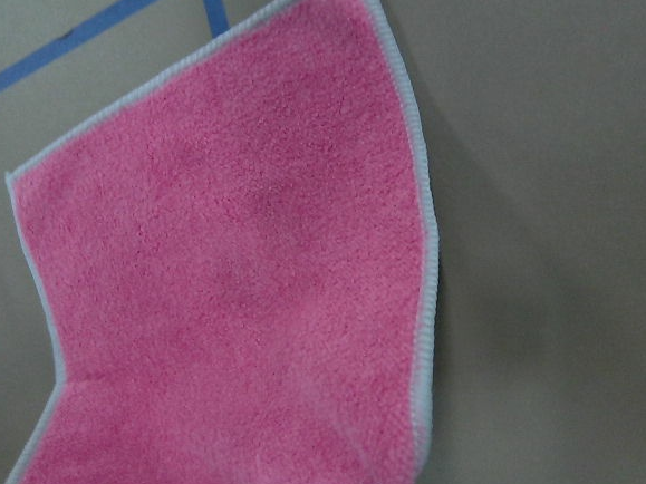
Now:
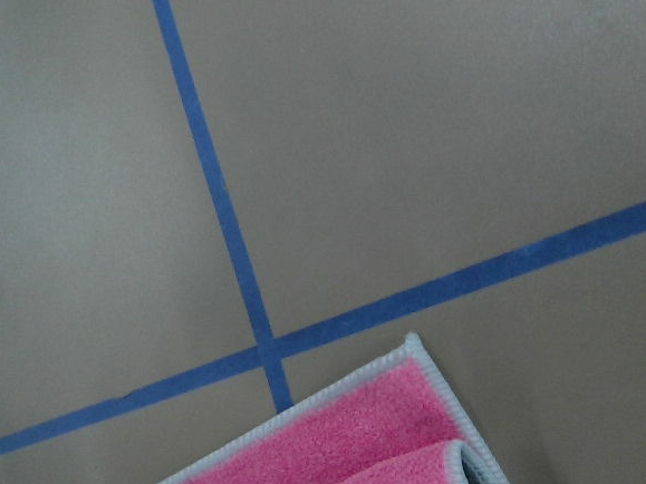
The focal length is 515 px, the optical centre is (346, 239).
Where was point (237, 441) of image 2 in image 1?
[172, 68]
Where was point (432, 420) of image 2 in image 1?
[357, 36]
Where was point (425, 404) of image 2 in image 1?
[353, 17]
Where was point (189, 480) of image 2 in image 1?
[123, 109]
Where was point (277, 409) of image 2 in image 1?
[212, 33]
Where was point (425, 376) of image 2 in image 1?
out of view
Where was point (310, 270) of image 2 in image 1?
out of view
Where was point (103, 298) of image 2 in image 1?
out of view
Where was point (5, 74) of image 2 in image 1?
out of view
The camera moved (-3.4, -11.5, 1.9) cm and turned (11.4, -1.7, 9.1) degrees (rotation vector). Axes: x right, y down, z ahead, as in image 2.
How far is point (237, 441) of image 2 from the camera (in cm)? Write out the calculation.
Match in image 1: (172, 68)
Lens distortion: small
Corrected for the turn = (172, 68) rotated by (-11.4, 1.7, -9.1) degrees = (180, 203)
Parallax in y = 203 - 441 = -238 px
Pixels from centre = 203 - 239 = -36 px
Depth = (focal length × move down - pixels from centre × move ahead) / parallax = (515 × (-11.5) - (-36) × 1.9) / (-238) = (-5922.5 - (-68.4)) / (-238) = -5854.1 / (-238) = 24.6 cm
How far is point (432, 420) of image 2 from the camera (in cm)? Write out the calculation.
Match in image 1: (357, 36)
Lens distortion: small
Corrected for the turn = (357, 36) rotated by (-11.4, 1.7, -9.1) degrees = (349, 146)
Parallax in y = 146 - 420 = -274 px
Pixels from centre = 146 - 239 = -93 px
Depth = (focal length × move down - pixels from centre × move ahead) / parallax = (515 × (-11.5) - (-93) × 1.9) / (-274) = (-5922.5 - (-176.7)) / (-274) = -5745.8 / (-274) = 21.0 cm
